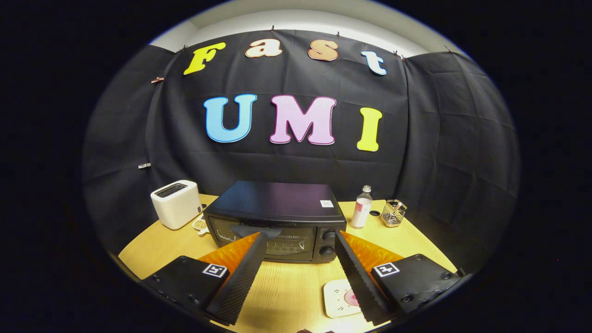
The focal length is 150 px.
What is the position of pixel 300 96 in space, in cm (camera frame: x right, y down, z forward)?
(-0.2, -48.0, 73.4)

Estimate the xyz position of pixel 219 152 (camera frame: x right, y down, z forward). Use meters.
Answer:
(-0.474, -0.136, 0.788)

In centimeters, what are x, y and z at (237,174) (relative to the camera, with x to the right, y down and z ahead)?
(-37.0, 1.0, 83.4)

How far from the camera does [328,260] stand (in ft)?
1.146

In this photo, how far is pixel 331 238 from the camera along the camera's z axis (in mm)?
304

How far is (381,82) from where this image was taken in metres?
0.743

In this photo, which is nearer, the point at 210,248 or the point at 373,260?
the point at 373,260

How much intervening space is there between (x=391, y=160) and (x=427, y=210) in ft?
1.764

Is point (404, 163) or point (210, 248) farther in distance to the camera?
point (404, 163)

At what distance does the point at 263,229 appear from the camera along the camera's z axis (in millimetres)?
287

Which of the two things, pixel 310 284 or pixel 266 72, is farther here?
pixel 266 72

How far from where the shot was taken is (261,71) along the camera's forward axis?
0.665 meters

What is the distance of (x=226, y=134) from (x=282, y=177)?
43.5cm

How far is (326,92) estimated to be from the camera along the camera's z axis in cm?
73.9

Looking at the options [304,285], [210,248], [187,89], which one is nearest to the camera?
[304,285]

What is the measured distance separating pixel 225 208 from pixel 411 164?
1.141 m

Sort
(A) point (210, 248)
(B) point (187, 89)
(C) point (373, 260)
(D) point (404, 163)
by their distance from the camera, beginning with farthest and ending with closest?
(D) point (404, 163) → (B) point (187, 89) → (A) point (210, 248) → (C) point (373, 260)

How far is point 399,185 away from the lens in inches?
38.18

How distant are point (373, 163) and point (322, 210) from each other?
71.3 cm

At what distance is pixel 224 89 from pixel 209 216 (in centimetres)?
81.1

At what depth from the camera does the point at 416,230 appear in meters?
0.441

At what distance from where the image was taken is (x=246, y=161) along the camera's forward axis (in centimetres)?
81.9

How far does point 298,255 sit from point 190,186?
500 millimetres
